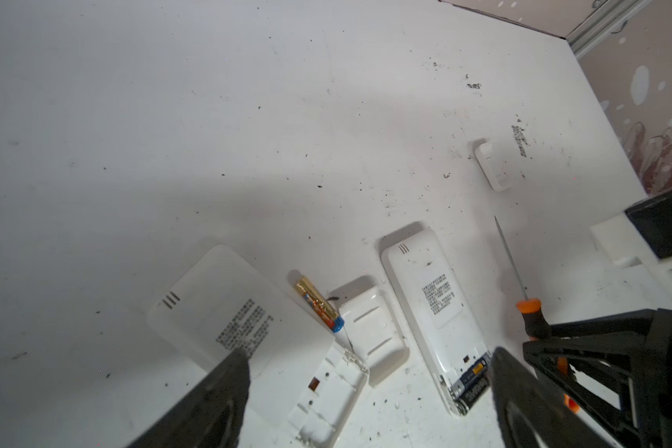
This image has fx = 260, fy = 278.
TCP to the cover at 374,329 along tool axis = 7.6 cm
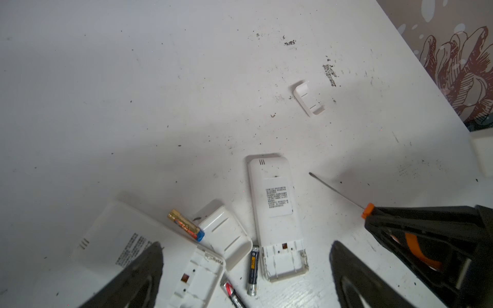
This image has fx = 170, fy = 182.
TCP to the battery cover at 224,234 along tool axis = 7.2 cm
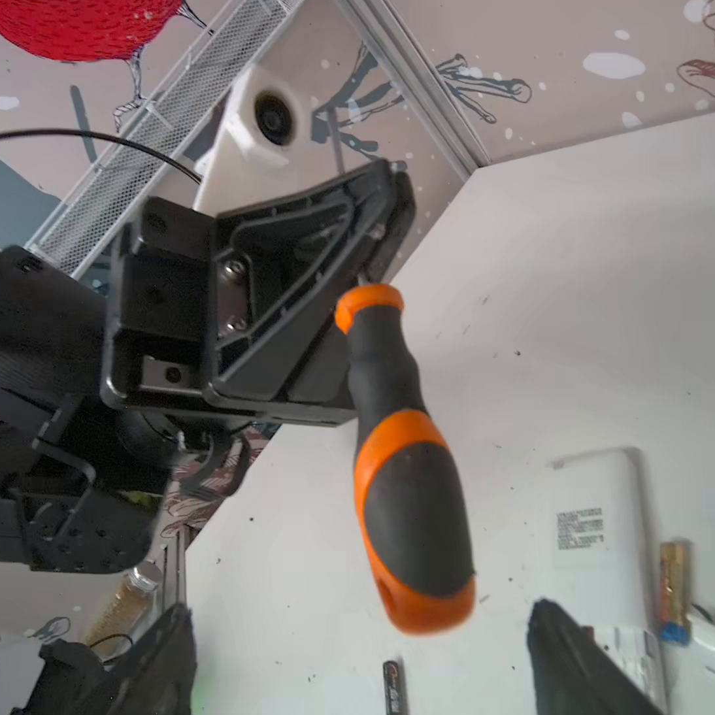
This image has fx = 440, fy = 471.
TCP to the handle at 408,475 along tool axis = 1.6 cm
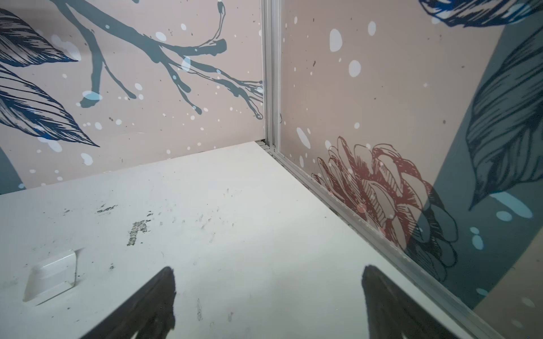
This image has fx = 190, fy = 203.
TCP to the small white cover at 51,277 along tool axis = 8.7 cm
